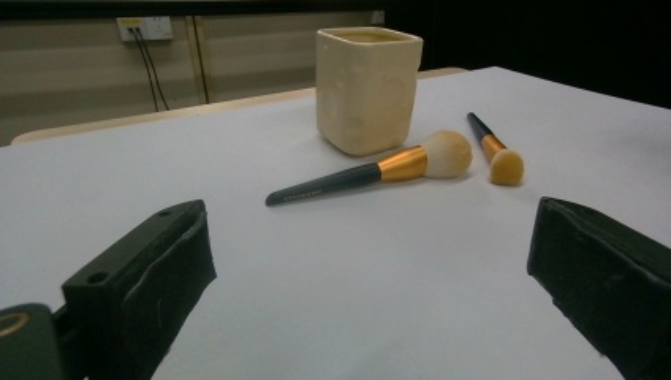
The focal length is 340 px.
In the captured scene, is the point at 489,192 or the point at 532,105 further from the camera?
the point at 532,105

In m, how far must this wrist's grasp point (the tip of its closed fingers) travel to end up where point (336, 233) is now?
0.137

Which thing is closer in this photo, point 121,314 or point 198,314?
point 121,314

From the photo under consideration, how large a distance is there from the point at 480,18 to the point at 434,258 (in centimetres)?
126.2

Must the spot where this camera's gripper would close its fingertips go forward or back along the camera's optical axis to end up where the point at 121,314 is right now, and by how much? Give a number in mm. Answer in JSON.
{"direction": "back", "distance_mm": 55}

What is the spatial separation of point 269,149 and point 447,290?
0.736 feet

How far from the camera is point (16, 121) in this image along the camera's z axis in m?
1.125

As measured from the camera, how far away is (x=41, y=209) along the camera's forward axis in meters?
0.259

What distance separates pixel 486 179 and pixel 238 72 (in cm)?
141.4

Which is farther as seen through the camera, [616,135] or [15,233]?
[616,135]

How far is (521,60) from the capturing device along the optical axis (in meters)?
1.099

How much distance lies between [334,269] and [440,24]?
1.436 metres

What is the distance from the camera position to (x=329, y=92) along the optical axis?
0.326 m

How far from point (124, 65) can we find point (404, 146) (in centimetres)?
126.5

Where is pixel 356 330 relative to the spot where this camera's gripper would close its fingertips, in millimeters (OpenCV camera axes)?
(2, 67, 70)

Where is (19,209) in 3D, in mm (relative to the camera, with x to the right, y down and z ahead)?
(-240, 15, 259)

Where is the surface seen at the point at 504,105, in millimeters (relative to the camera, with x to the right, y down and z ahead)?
(245, -124, 499)

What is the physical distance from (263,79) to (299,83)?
0.204 meters

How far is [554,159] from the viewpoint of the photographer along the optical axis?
359 millimetres

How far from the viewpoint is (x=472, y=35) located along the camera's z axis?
125.3cm

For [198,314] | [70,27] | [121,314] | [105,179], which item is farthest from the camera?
[70,27]

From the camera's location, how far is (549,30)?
1001 mm

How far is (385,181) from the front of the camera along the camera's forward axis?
11.89 inches

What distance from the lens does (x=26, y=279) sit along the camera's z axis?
204 millimetres

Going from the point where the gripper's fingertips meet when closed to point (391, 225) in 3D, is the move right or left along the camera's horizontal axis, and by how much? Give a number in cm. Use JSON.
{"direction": "right", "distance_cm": 3.2}

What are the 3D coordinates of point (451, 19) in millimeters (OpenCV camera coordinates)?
(451, -663, 1329)

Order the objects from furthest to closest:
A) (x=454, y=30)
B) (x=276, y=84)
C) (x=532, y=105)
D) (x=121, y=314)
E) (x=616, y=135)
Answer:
(x=276, y=84)
(x=454, y=30)
(x=532, y=105)
(x=616, y=135)
(x=121, y=314)
